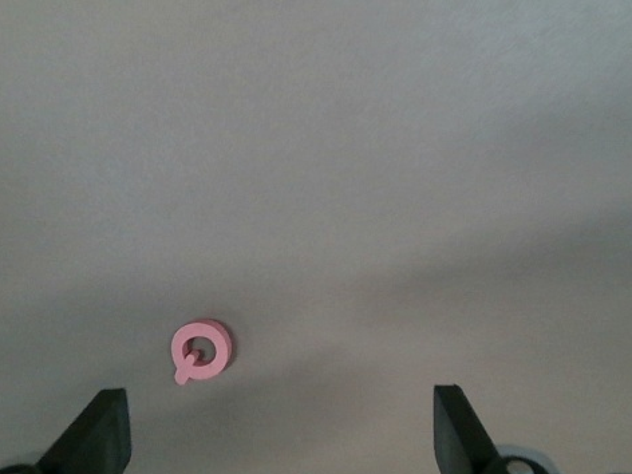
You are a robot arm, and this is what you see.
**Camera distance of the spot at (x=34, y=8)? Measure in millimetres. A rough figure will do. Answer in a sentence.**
The camera is 273mm from the spot at (x=34, y=8).

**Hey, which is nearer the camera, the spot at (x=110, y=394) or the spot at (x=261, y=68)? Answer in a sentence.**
That would be the spot at (x=110, y=394).

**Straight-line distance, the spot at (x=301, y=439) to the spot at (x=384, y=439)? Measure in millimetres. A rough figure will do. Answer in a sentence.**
It comes to 47mm.

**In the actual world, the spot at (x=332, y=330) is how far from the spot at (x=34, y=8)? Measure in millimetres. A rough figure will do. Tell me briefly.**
Straight line: 240mm.

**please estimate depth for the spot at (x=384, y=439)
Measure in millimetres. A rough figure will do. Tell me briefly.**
Estimated at 300mm.

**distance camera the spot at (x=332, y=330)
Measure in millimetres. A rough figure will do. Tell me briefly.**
About 290mm from the camera.

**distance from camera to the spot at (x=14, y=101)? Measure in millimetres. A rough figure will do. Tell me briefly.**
Looks like 281mm.

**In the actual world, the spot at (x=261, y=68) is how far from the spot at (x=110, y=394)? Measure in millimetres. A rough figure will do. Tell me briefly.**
~185mm

